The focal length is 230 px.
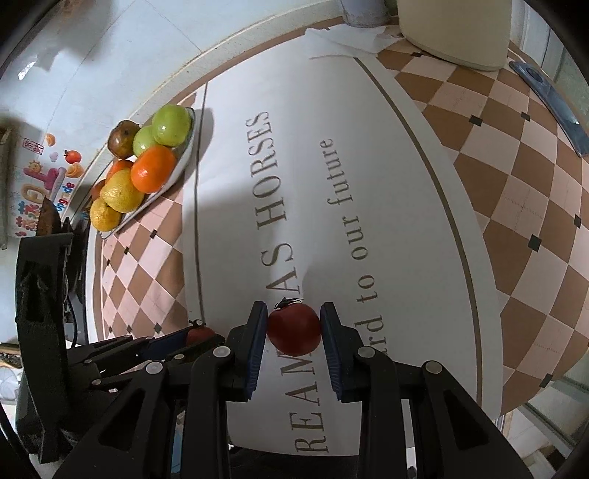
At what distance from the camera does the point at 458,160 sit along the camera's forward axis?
0.138 m

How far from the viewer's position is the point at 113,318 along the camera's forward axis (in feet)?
0.907

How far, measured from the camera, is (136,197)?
24.3 centimetres

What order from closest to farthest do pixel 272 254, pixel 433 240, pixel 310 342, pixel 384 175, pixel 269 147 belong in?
pixel 310 342 → pixel 433 240 → pixel 384 175 → pixel 272 254 → pixel 269 147

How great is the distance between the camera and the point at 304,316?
12.2cm

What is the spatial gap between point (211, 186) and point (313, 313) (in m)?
0.176

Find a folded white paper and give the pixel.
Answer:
[342, 40]

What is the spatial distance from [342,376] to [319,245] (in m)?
0.112

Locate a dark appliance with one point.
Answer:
(48, 228)

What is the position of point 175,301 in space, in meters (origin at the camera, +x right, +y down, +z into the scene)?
(-0.128, 0.055, 0.219)

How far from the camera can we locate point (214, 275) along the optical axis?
0.668 feet

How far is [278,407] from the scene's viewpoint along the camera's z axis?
0.156m

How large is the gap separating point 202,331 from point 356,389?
141 millimetres

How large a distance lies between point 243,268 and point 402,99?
0.220 m

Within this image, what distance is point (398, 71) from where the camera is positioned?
0.560ft

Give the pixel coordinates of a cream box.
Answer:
[457,33]

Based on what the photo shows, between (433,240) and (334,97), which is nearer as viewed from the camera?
(433,240)

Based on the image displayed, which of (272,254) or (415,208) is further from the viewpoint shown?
(272,254)

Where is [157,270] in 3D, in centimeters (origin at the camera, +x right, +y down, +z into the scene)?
(-16.5, 2.4, 24.1)

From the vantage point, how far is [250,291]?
186 millimetres
